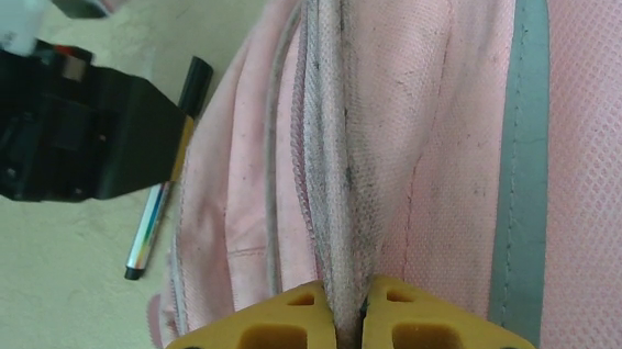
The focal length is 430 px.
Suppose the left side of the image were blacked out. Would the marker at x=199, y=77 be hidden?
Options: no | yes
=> yes
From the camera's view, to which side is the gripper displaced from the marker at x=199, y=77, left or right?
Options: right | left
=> right
